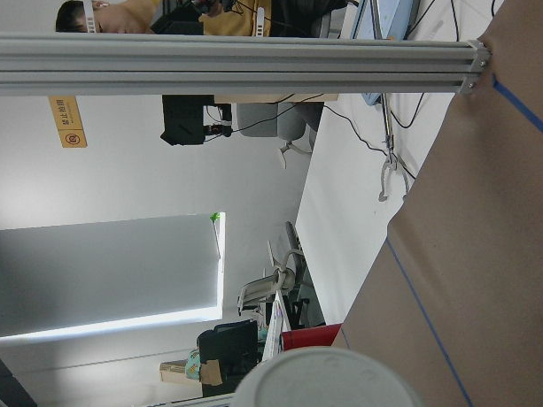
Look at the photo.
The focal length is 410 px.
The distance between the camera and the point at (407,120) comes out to 937 mm.
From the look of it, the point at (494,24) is 531 mm from the camera.
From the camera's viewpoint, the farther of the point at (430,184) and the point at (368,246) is the point at (368,246).
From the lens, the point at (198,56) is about 463 mm away.
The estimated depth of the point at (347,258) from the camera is 1328 mm.
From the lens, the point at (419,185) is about 731 mm away.
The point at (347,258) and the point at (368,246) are 167 mm apart.
